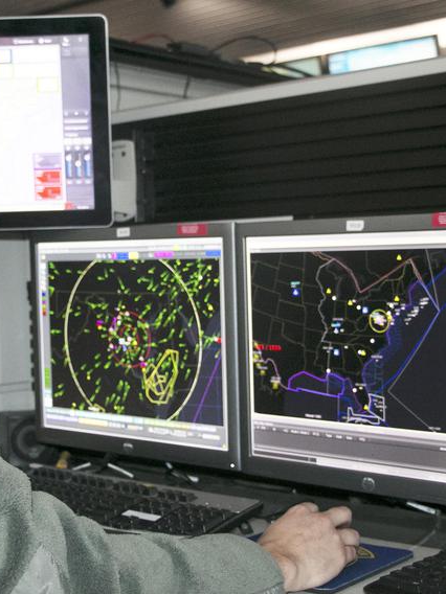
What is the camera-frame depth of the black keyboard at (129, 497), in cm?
135.1
